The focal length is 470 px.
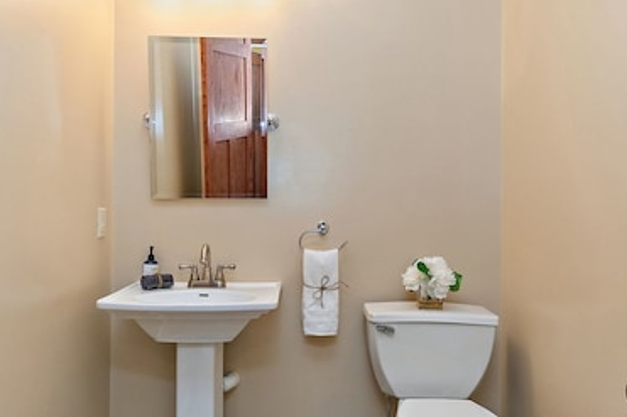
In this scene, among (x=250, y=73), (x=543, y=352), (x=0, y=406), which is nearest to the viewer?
(x=0, y=406)

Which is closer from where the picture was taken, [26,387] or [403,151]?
[26,387]

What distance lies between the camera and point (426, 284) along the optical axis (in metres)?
1.85

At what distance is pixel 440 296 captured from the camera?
1.84 metres

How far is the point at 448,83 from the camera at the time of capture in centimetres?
204

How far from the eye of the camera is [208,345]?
5.70 feet

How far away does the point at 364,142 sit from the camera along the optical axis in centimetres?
203

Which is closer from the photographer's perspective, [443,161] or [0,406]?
[0,406]

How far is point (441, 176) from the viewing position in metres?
2.04

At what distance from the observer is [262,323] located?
2014mm

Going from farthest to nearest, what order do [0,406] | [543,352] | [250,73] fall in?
[250,73] → [543,352] → [0,406]

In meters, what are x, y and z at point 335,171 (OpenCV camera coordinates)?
(0.10, -0.16, 2.02)

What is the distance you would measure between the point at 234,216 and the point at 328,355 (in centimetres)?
72

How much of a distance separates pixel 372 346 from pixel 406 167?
2.51 ft

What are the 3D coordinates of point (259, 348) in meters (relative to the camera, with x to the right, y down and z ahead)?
(-0.23, 0.60, 2.02)

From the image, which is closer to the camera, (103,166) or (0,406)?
(0,406)

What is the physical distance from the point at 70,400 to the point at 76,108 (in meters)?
1.02

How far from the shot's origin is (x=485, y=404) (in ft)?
6.69

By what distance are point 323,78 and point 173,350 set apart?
1323 millimetres

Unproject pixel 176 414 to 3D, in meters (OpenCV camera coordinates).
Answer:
(-0.53, 0.80, 1.83)

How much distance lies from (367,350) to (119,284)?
3.58ft

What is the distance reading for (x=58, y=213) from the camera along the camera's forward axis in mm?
1530

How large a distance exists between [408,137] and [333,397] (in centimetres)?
117
